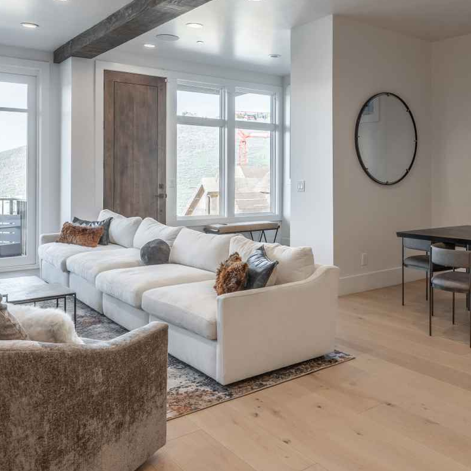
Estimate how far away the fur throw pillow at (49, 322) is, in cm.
211.3
